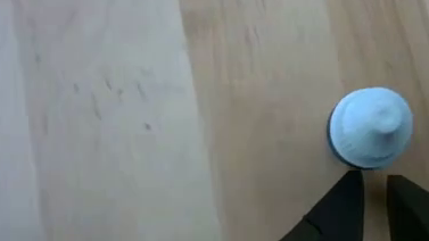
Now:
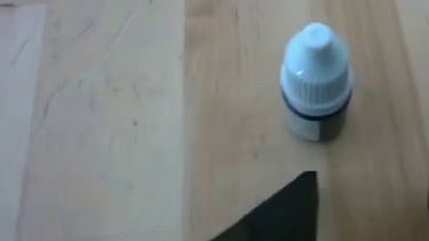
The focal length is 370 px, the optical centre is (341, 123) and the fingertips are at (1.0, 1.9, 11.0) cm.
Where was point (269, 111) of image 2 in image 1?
[291, 99]
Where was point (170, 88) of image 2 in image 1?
[178, 83]
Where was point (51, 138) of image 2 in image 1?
[59, 151]
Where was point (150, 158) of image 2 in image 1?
[173, 163]
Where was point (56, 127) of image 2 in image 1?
[60, 139]
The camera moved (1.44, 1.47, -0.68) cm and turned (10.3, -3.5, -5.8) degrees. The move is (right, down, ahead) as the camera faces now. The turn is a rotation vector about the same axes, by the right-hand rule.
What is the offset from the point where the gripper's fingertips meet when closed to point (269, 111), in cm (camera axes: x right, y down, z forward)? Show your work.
Match in image 1: (291, 99)
Lens distortion: small
Corrected for the turn = (291, 99) rotated by (-10.3, 3.5, 5.8) degrees = (313, 162)
Shift in y = 162 - 111 = 51 px
Pixels from centre = 162 - 123 = 39 px
Depth = (focal length * move down - pixels from centre * move ahead) / shift = (370 * 1.47 - 39 * (-0.68)) / 51 = (543.9 - (-26.52)) / 51 = 570.42 / 51 = 11.2 cm
Right of the camera = (x - centre x) * depth / focal length = (269 - 341) * 11.2 / 370 = -2.2 cm
Down from the camera = (y - centre y) * depth / focal length = (111 - 123) * 11.2 / 370 = -0.4 cm
From the fingertips = (right, down, depth) - fingertips = (-2.2, -0.4, 11.2) - (1.0, 1.9, 11.0) = (-3.2, -2.3, 0.2) cm
Would the fingertips close on that exact spot? no
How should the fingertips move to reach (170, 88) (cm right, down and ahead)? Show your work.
Match in image 1: (178, 83)
Lens distortion: small
Corrected for the turn = (178, 83) rotated by (-10.3, 3.5, 5.8) degrees = (207, 135)
Shift in y = 135 - 88 = 47 px
Pixels from centre = 135 - 123 = 12 px
Depth = (focal length * move down - pixels from centre * move ahead) / shift = (370 * 1.47 - 12 * (-0.68)) / 47 = (543.9 - (-8.16)) / 47 = 552.06 / 47 = 11.7 cm
Right of the camera = (x - centre x) * depth / focal length = (170 - 341) * 11.7 / 370 = -5.4 cm
Down from the camera = (y - centre y) * depth / focal length = (88 - 123) * 11.7 / 370 = -1.1 cm
From the fingertips = (right, down, depth) - fingertips = (-5.4, -1.1, 11.7) - (1.0, 1.9, 11.0) = (-6.4, -3.0, 0.7) cm
Would the fingertips close on that exact spot? no
